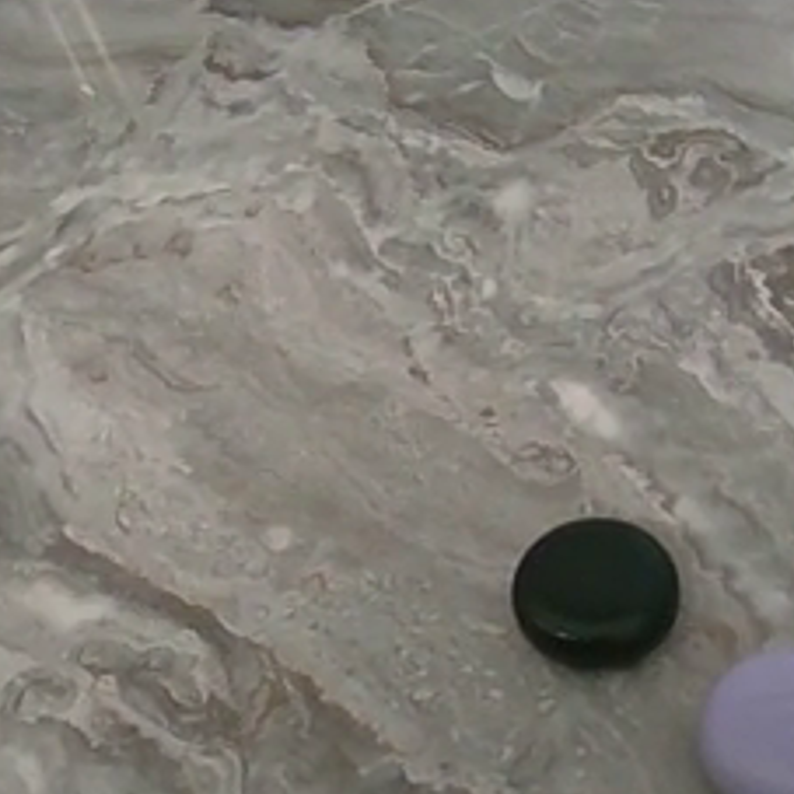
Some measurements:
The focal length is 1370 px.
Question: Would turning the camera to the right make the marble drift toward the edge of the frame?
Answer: yes

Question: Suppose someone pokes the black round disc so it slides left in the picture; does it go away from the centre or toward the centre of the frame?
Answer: toward the centre

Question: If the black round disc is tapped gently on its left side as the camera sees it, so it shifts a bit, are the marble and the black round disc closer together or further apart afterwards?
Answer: further apart

